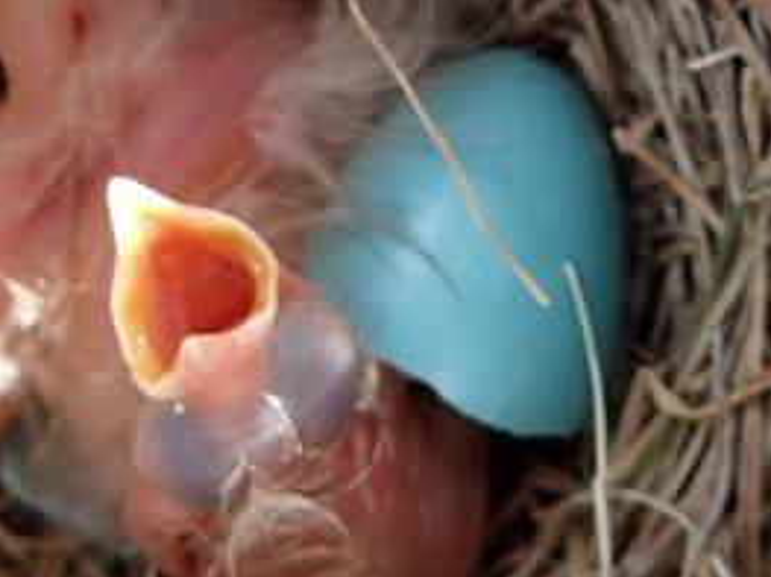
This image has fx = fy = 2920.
1. Wider than 39 mm? I mean the blue eggshell at (455, 262). Yes or no?
no
